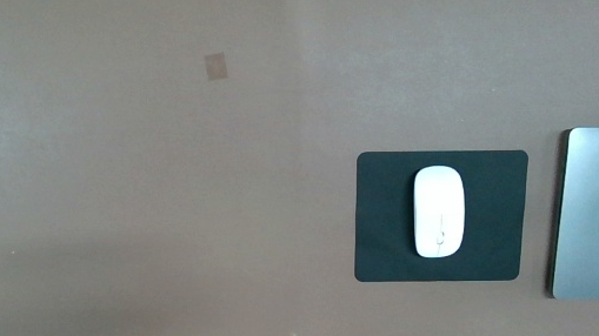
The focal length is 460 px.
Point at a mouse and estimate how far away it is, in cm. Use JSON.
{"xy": [438, 213], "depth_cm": 54.2}
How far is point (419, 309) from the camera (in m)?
0.58
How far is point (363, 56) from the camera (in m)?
0.54
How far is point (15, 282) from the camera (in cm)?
59.0
